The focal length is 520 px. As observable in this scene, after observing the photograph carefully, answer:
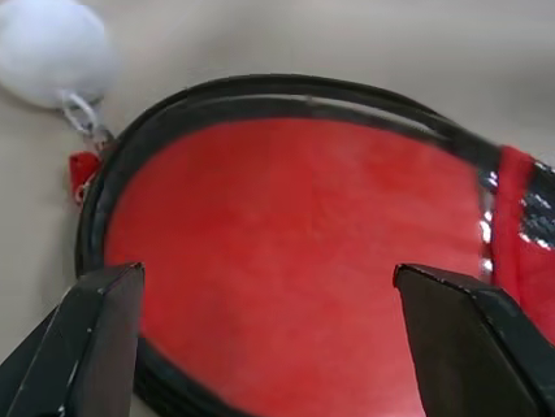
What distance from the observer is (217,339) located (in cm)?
16.2

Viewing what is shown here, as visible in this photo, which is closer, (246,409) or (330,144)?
(246,409)

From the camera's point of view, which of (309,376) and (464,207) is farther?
(464,207)

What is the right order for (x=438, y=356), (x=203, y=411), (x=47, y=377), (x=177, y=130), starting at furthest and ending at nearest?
(x=177, y=130)
(x=203, y=411)
(x=438, y=356)
(x=47, y=377)

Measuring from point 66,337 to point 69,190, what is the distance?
14.2 centimetres

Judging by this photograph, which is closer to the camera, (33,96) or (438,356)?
(438,356)

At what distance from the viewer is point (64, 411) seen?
0.057 m

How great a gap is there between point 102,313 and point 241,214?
0.410ft

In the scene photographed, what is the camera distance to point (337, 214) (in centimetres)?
20.4

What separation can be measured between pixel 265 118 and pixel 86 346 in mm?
169

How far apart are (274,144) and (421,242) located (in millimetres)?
70

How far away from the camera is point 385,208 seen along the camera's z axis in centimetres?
21.0

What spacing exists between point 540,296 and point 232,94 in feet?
0.467

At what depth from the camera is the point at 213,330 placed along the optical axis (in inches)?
6.46

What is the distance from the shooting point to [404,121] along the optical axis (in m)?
0.234

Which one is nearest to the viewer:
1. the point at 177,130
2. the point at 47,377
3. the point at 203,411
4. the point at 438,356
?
the point at 47,377

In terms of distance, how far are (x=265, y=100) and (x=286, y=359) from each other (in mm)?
114

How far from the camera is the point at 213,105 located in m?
0.217

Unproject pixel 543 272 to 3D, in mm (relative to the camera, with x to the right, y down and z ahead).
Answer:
(98, 24, 198)

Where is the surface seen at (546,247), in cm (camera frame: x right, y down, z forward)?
(10.2, 1.5, 20.5)

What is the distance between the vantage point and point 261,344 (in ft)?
0.540

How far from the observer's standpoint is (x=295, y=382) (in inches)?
6.23

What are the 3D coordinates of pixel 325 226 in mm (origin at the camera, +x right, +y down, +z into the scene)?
(18, 7, 200)
